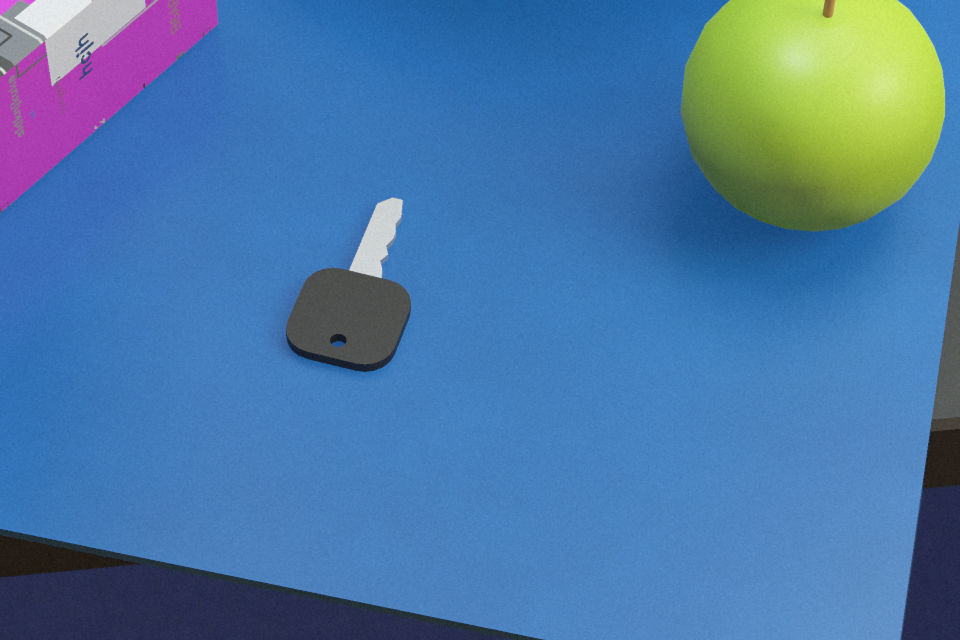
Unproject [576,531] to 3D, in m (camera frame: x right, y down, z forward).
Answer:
(0.022, 0.047, 0.576)

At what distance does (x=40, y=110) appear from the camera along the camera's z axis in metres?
0.623

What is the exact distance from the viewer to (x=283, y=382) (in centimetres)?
60.0

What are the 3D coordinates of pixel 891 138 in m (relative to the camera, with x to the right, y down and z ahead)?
(0.095, -0.042, 0.595)

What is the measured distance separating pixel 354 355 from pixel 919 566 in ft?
3.783

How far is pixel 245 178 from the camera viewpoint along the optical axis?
64.0cm

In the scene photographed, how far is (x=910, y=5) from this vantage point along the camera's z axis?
684 millimetres

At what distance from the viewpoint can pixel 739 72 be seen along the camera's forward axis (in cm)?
59.7

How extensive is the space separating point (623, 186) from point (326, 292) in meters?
0.082

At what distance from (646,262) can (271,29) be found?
0.123m

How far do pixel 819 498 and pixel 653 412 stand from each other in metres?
0.044

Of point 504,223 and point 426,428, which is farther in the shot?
point 504,223

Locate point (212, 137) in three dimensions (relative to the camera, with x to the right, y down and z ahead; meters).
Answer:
(-0.067, -0.046, 0.648)

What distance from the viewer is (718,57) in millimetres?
603

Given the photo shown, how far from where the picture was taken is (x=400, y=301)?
2.009ft

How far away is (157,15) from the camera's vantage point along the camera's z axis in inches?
25.43

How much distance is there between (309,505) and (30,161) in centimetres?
11.9

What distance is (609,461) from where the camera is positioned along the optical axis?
0.588 m
